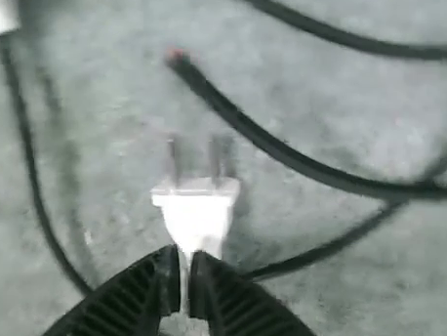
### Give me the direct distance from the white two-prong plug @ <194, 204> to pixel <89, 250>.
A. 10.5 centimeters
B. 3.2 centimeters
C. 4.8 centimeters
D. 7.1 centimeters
C

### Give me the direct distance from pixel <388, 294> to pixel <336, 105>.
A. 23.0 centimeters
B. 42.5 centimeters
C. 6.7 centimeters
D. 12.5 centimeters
C

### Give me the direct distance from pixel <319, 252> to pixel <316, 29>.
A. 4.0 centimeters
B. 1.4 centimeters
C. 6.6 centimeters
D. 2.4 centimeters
C

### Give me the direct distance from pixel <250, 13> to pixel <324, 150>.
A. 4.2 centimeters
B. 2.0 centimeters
A

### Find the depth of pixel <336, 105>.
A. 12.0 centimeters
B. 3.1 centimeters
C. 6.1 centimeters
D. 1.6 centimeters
A

